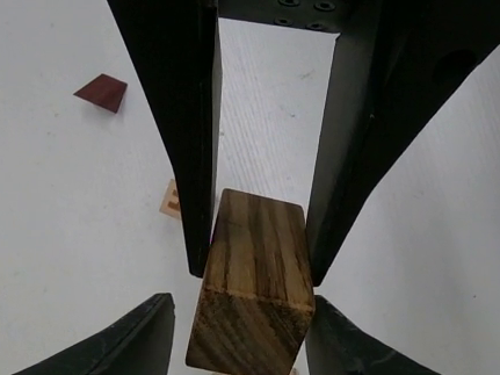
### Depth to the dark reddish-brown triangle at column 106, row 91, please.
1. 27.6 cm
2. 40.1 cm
2.

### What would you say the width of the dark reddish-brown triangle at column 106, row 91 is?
3.2 cm

